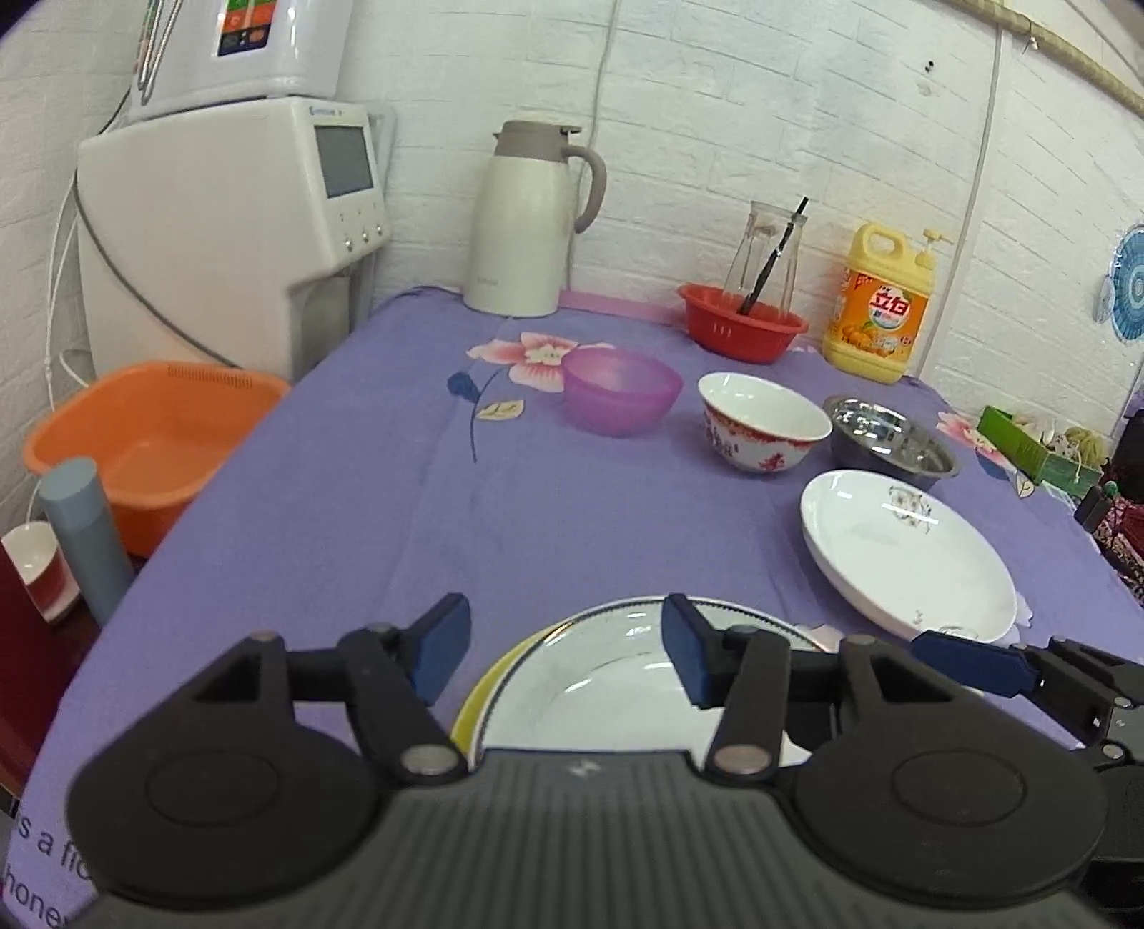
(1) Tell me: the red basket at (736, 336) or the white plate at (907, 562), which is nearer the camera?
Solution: white plate
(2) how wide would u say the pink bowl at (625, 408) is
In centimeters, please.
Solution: 8.6
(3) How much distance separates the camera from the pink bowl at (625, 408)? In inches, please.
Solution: 15.4
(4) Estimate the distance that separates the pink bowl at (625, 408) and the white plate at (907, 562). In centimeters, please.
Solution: 24.1
